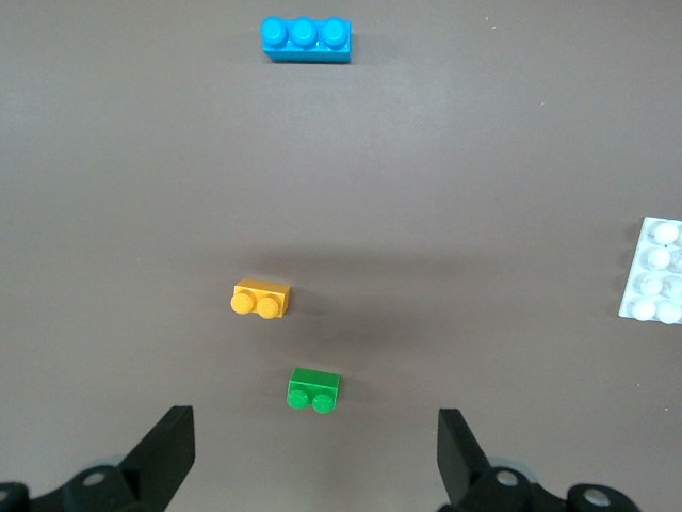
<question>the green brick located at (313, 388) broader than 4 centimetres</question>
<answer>yes</answer>
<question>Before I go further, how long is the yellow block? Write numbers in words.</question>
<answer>six centimetres</answer>
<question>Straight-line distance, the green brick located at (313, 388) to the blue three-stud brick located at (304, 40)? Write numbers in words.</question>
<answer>forty centimetres</answer>
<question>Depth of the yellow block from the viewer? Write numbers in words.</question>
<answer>fifty centimetres</answer>
